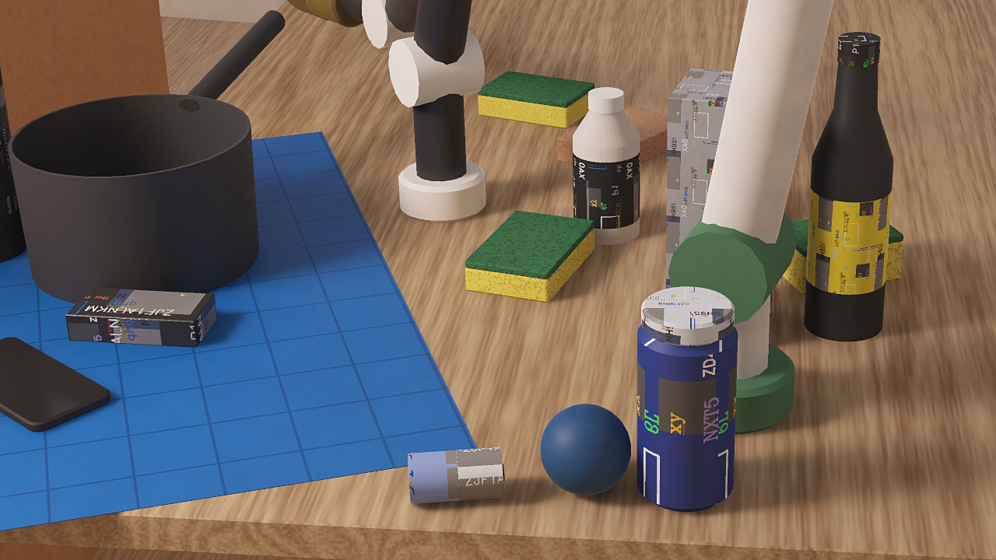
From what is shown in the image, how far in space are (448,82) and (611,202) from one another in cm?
17.7

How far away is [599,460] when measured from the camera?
3.710 ft

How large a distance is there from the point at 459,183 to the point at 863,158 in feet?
1.354

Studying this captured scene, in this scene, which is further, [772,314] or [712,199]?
[772,314]

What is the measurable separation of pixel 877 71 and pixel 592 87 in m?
0.571

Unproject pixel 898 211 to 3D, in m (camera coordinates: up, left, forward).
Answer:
(0.060, -0.355, 1.572)

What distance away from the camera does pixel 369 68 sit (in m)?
1.987

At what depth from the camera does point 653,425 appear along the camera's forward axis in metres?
1.119

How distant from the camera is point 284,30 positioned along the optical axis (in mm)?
2126

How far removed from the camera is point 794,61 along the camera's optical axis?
1.119 meters

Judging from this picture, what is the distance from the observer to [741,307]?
118.8cm

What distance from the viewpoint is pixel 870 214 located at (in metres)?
1.306

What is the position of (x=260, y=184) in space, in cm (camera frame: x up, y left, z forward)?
(9.0, 22.5, 167.7)

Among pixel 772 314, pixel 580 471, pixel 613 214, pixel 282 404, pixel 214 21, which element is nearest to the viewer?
pixel 580 471

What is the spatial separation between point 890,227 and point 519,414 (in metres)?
0.380

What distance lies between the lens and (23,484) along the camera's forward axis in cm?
119.7

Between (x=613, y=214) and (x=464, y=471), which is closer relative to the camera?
(x=464, y=471)
